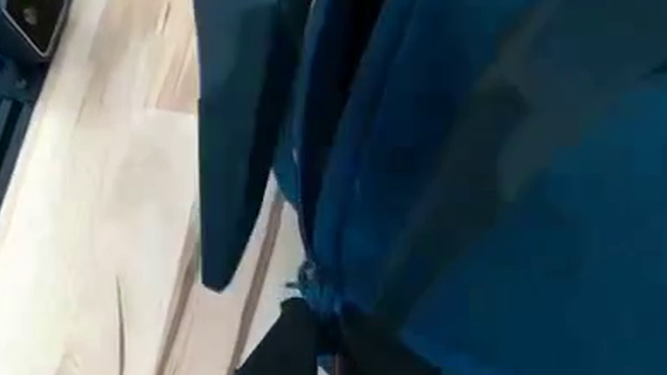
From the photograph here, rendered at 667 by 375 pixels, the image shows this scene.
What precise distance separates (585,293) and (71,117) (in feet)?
0.86

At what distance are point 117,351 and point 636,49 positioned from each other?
23.8cm

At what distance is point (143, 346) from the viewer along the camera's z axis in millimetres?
251

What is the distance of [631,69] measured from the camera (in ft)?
0.29

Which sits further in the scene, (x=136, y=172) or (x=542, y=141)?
(x=136, y=172)

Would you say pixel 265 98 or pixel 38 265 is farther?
pixel 38 265

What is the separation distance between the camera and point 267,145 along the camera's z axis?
0.333 ft

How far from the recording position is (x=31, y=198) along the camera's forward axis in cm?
27.3

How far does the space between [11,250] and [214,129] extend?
219mm

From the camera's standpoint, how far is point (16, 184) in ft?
0.90

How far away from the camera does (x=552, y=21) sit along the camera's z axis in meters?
0.09

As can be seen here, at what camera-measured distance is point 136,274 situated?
10.33 inches

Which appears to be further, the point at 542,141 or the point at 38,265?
the point at 38,265

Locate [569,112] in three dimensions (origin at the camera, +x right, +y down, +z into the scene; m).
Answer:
(0.036, -0.011, 0.091)

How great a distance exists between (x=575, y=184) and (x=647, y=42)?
0.18 metres

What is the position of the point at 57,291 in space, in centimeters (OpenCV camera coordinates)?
(-13.4, 5.0, 25.7)

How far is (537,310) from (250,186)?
0.18 metres

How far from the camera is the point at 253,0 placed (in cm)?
9.2

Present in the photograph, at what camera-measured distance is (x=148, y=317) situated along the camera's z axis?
0.839ft

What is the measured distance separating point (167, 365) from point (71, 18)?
0.658ft

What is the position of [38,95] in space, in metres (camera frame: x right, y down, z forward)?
(-0.159, -0.050, 0.292)
